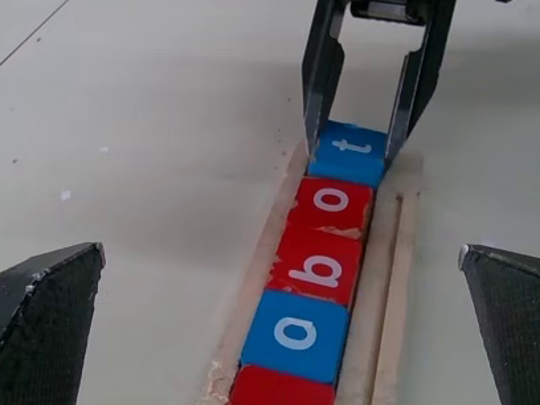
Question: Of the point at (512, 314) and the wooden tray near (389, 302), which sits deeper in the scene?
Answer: wooden tray near (389, 302)

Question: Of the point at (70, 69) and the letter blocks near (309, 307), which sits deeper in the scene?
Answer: point at (70, 69)

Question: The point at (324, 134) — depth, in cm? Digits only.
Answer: 24.9

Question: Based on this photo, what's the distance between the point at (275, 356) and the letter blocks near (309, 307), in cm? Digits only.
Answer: 2.3

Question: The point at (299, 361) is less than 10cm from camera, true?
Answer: no

